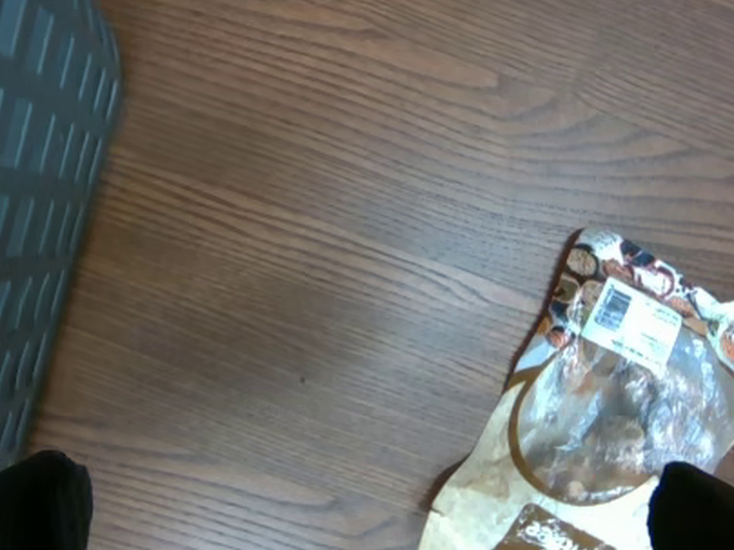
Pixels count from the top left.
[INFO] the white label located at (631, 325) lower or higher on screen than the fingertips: Higher.
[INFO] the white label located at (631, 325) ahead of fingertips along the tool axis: 22.9 cm.
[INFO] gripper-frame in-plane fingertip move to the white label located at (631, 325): Right by 15.6 cm, then down by 10.5 cm.
